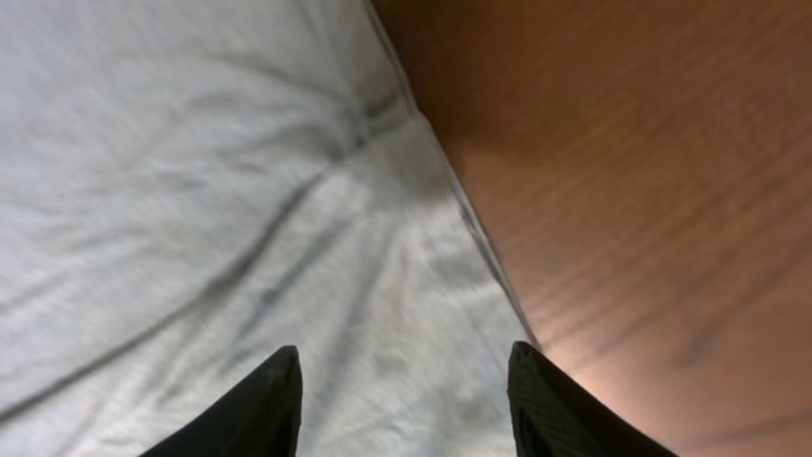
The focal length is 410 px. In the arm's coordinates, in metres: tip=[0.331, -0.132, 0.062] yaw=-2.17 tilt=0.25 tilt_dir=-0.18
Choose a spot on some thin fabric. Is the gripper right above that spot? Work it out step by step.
Thin fabric: pixel (232, 226)
Going straight down, the gripper lands at: (422, 276)
Offset right in the picture ≈ -0.080 m
Offset up in the picture ≈ 0.018 m
Picture right, in the arm's axes = (cos(yaw), sin(yaw)) = (cos(-2.17), sin(-2.17)) = (-0.564, -0.826)
Picture up, in the arm's axes = (-sin(yaw), cos(yaw)) = (0.826, -0.564)
Move = offset right × picture right + offset up × picture up = -0.080 × (-0.564, -0.826) + 0.018 × (0.826, -0.564) = (0.060, 0.056) m
New position = tip + move = (0.331, -0.132) + (0.060, 0.056) = (0.391, -0.076) m
Distance to move = √(0.060² + 0.056²) = 0.082 m
Lined up (within 0.02 m)? 0.082 ≥ 0.02, so no
